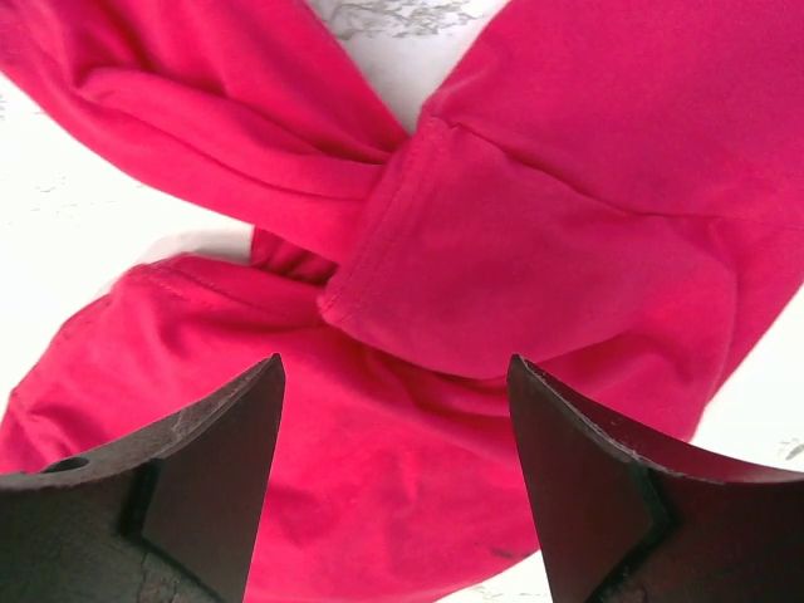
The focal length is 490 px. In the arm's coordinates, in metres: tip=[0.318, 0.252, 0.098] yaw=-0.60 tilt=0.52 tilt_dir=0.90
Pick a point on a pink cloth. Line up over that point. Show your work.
Pink cloth: pixel (587, 212)
Where the gripper would land: (390, 326)
Offset right in the picture ≈ 0.078 m
Offset up in the picture ≈ 0.039 m
Picture right, in the arm's axes = (cos(yaw), sin(yaw)) = (cos(-0.60), sin(-0.60)) = (0.825, -0.565)
Picture up, in the arm's axes = (-sin(yaw), cos(yaw)) = (0.565, 0.825)
Move = offset right × picture right + offset up × picture up = 0.078 × (0.825, -0.565) + 0.039 × (0.565, 0.825) = (0.086, -0.012) m
New position = tip + move = (0.318, 0.252) + (0.086, -0.012) = (0.404, 0.240) m
Distance to move = √(0.086² + (-0.012)²) = 0.087 m
Lined up already (within 0.02 m)? 0.087 ≥ 0.02, so no
